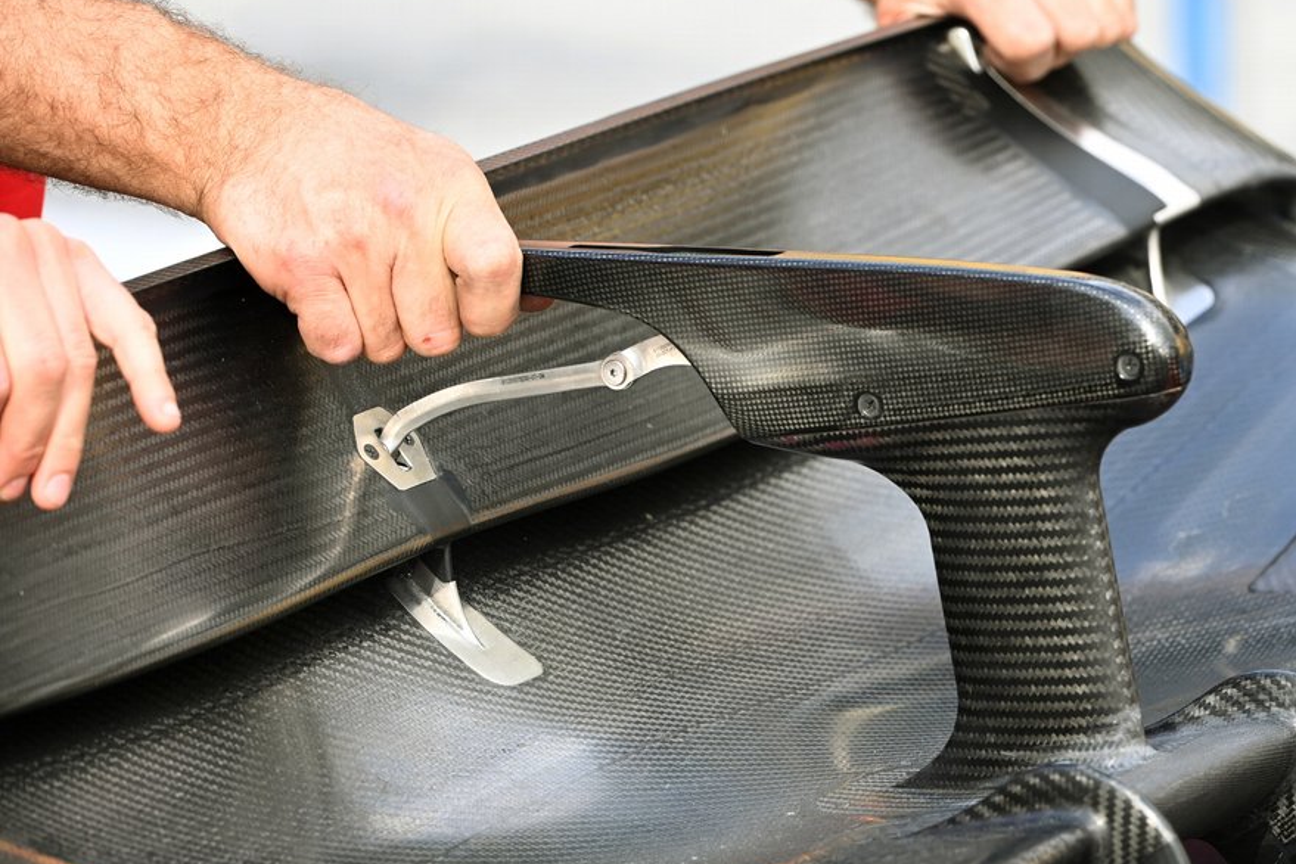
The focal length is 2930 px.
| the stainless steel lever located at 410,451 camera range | 92.8 centimeters |
